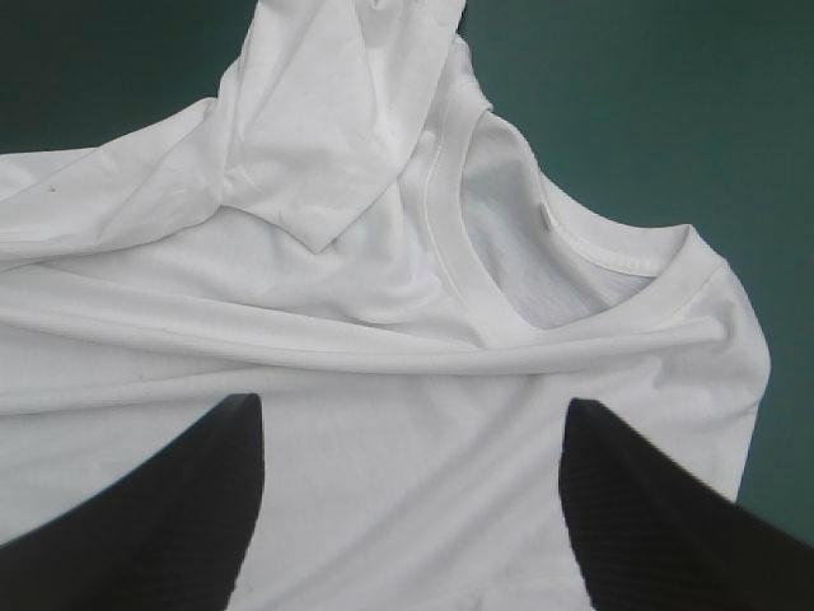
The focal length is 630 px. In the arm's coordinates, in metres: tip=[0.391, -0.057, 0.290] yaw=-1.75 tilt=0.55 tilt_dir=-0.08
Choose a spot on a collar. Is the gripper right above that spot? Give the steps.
Collar: pixel (560, 275)
Spot straight below the gripper: (429, 412)
Offset right in the picture ~ 0.070 m
Offset up in the picture ~ 0.074 m
Picture right, in the arm's axes = (cos(yaw), sin(yaw)) = (cos(-1.75), sin(-1.75)) = (-0.178, -0.984)
Picture up, in the arm's axes = (-sin(yaw), cos(yaw)) = (0.984, -0.178)
Move = offset right * picture right + offset up * picture up = 0.070 * (-0.178, -0.984) + 0.074 * (0.984, -0.178) = (0.060, -0.082) m
New position = tip + move = (0.391, -0.057) + (0.060, -0.082) = (0.451, -0.139) m
Distance to move = sqrt(0.060**2 + (-0.082)**2) = 0.102 m
Lined up (within 0.02 m)? 0.102 >= 0.02, so no
